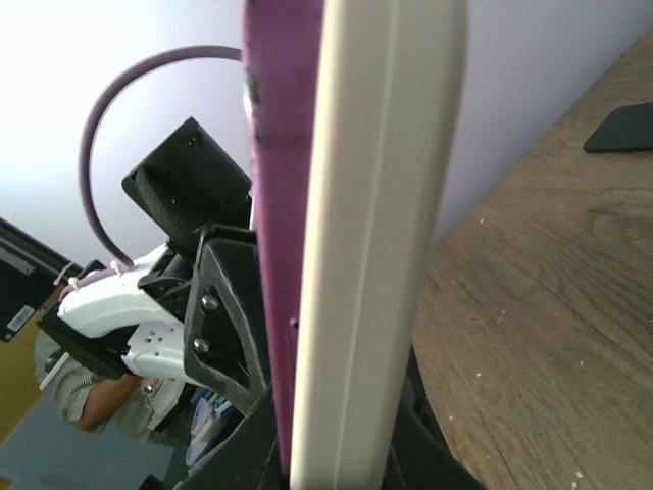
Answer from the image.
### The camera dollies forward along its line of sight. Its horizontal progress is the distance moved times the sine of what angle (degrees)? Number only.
73

